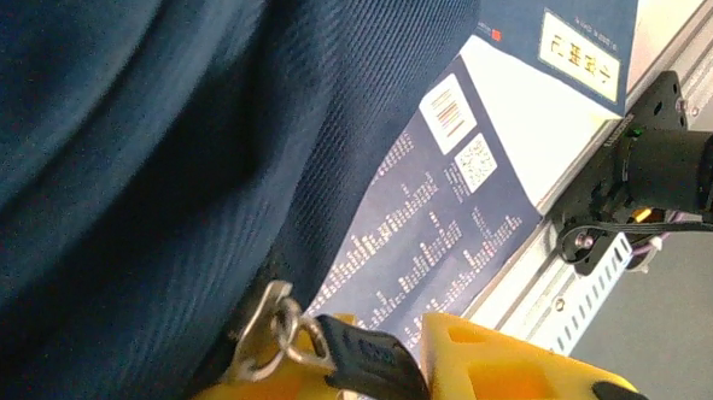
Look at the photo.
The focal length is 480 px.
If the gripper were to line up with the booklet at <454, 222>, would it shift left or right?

Looks like right.

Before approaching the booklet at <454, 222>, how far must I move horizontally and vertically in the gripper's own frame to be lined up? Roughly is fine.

It's 1 in to the right and 3 in down in the gripper's frame.

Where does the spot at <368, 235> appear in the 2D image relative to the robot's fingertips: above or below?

The spot at <368, 235> appears above the robot's fingertips in the 2D image.

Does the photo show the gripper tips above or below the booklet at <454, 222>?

The gripper tips appear below the booklet at <454, 222> in the photo.

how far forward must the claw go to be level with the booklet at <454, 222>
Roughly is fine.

Approximately 6 in.

